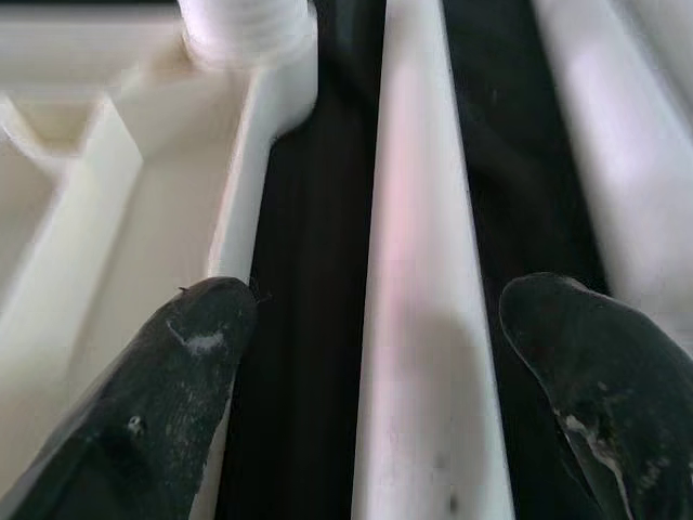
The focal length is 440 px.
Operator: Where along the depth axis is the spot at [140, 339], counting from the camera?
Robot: 71 mm
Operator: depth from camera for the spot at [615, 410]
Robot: 61 mm
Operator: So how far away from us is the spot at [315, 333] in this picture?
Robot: 123 mm
